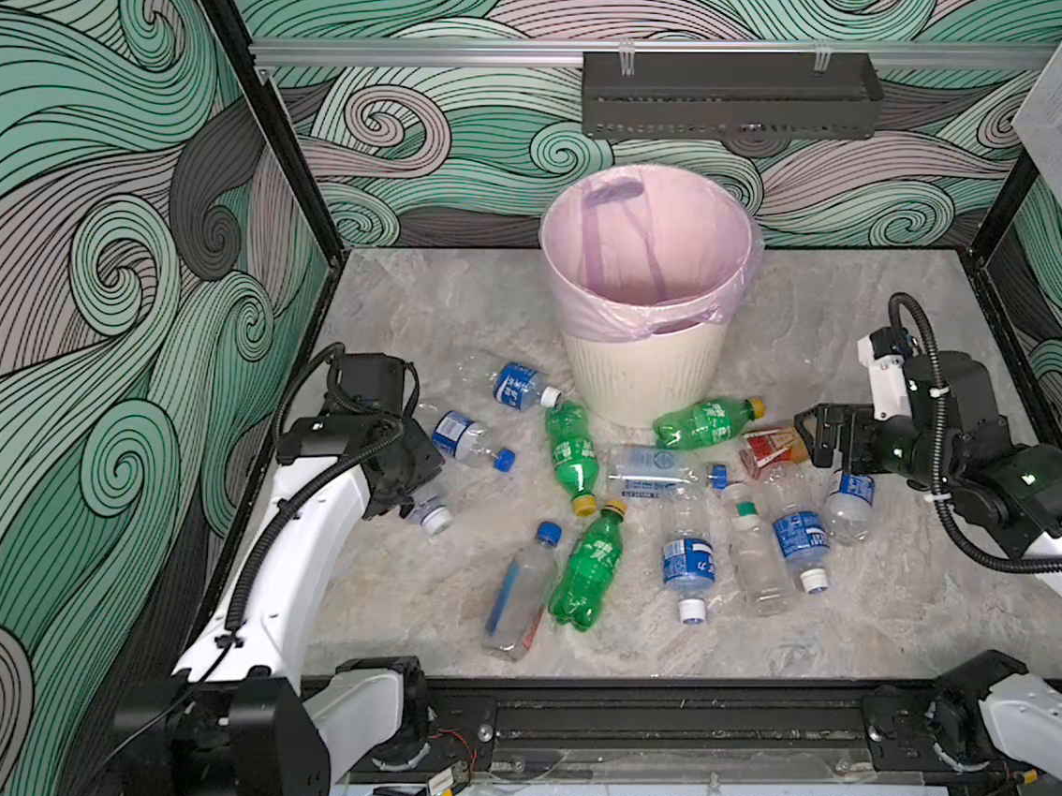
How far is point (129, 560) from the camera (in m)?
0.775
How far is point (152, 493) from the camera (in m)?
0.809
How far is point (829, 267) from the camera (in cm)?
121.7
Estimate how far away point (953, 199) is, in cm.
120.0
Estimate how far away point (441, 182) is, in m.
1.153
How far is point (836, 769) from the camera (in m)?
0.731
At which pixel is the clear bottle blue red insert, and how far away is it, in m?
(516, 611), 0.835 m
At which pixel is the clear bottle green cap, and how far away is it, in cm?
(761, 574), 86.9 cm
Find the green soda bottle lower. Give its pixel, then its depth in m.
(593, 565), 0.814 m
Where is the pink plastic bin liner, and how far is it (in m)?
(630, 252), 1.023 m
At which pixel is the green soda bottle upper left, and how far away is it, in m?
(566, 420), 0.983 m
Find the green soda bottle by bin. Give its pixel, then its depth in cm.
(709, 420), 94.6 cm
